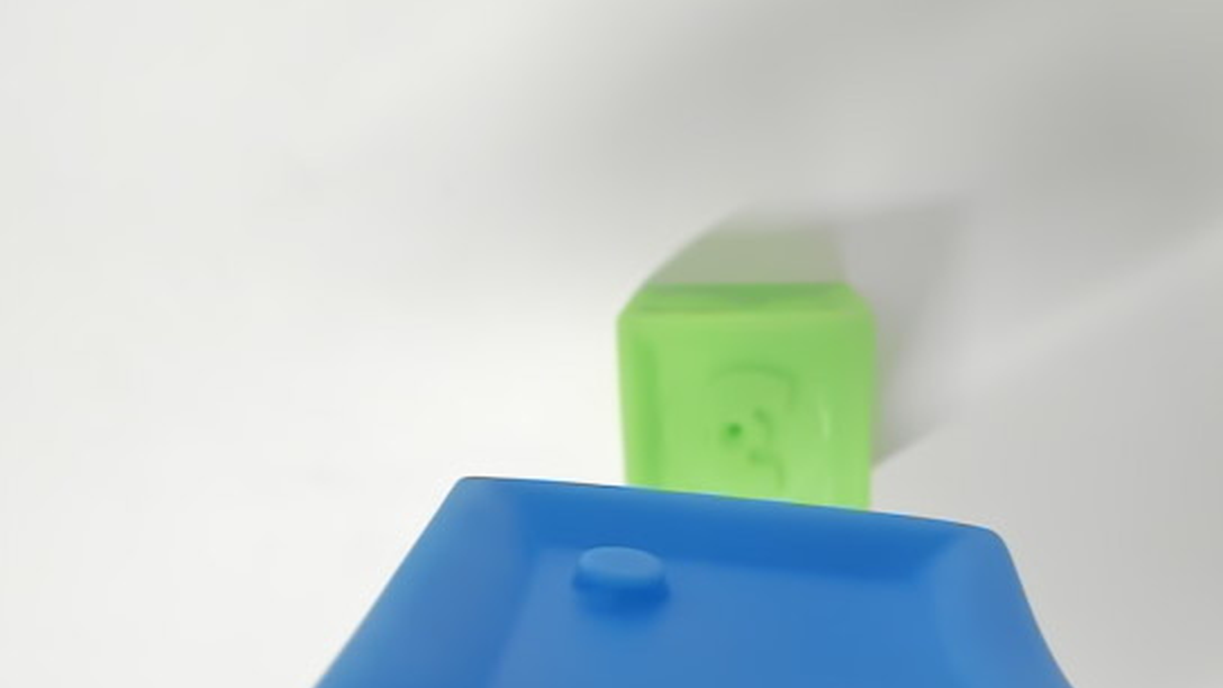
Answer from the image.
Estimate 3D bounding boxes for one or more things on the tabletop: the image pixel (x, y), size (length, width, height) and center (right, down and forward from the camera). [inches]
1. green block: [752, 390]; [2.1, 1.7, 2.0]; [1.2, 0.3, 10.5] in

